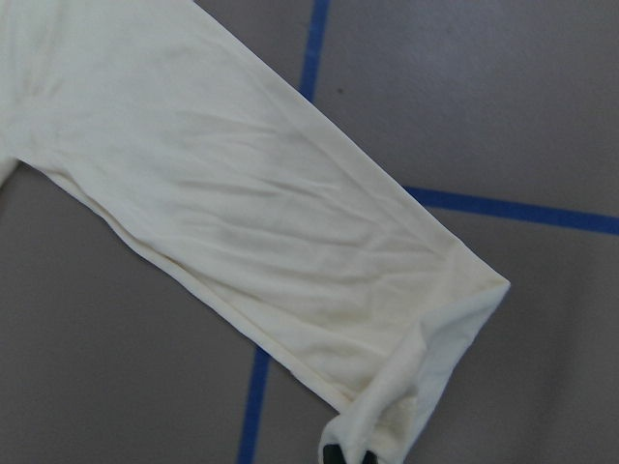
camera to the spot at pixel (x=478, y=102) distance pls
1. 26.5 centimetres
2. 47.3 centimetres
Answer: 1
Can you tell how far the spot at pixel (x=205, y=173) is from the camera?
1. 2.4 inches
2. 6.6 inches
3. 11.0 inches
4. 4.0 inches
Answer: 3
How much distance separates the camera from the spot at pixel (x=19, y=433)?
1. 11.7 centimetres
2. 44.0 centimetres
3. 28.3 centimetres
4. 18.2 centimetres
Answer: 3
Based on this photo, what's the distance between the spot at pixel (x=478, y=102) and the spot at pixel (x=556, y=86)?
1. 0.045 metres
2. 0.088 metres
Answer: 1
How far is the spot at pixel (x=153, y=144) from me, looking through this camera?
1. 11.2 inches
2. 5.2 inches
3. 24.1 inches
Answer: 1
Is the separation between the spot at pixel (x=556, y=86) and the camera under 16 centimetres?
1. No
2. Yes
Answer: 1
